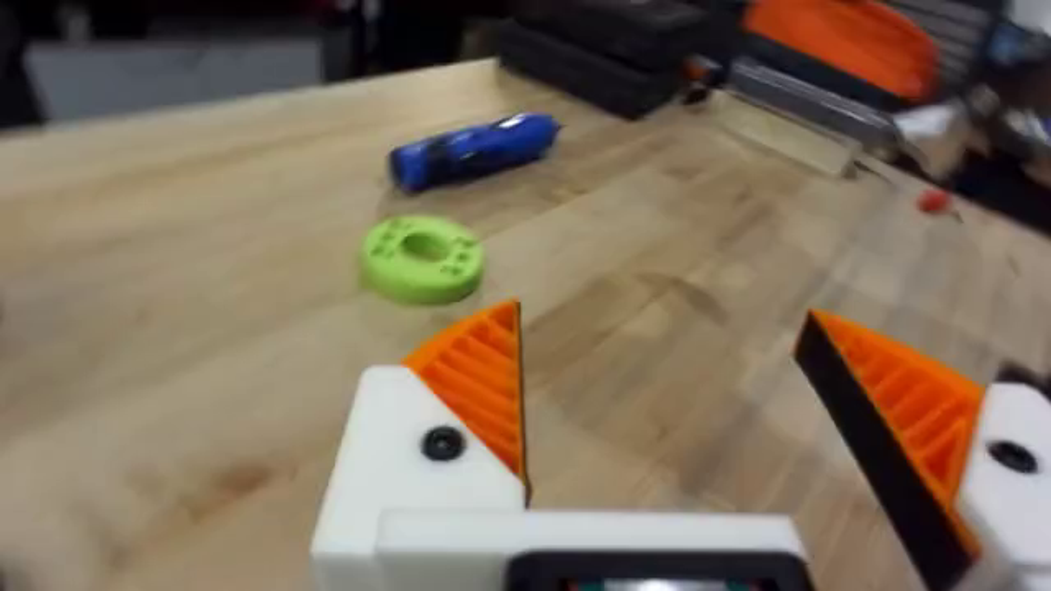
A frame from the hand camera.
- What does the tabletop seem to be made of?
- Light-coloured wood
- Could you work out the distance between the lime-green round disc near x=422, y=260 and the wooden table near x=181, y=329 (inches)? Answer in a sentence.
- Measured point to point, the lime-green round disc near x=422, y=260 and the wooden table near x=181, y=329 are 6.8 inches apart.
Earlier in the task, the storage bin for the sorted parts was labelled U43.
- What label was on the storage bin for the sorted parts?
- The storage bin was labelled U43.
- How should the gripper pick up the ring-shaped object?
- Close the fingers gently on opposite sides of its outer edge and lift it straight up.
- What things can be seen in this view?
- Green ring, blue cylinder, wooden table, gripper fingers, blurry background items
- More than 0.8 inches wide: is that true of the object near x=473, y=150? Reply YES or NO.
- YES
